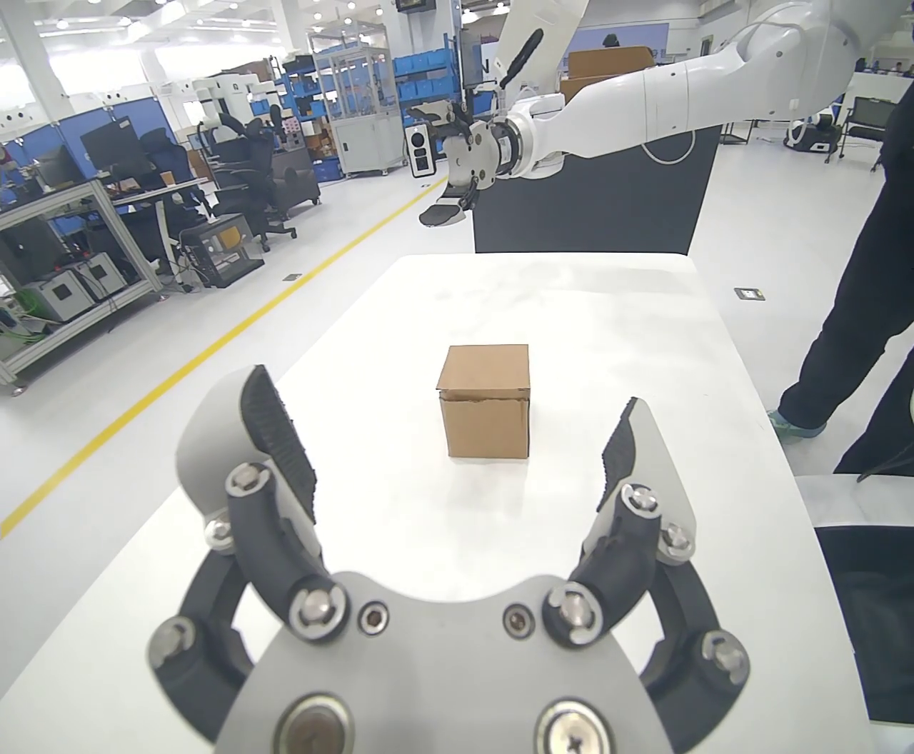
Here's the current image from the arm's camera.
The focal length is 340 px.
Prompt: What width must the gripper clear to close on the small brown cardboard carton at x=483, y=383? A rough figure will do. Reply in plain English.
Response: The real width of the small brown cardboard carton at x=483, y=383 is roughly 0.08 m.

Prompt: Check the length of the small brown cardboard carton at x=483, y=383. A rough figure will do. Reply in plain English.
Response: The object referred to as the small brown cardboard carton at x=483, y=383 is roughly 0.11 m long.

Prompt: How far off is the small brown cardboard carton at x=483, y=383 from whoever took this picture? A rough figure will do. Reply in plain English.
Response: From where the picture was taken, the small brown cardboard carton at x=483, y=383 is about 0.30 m away.

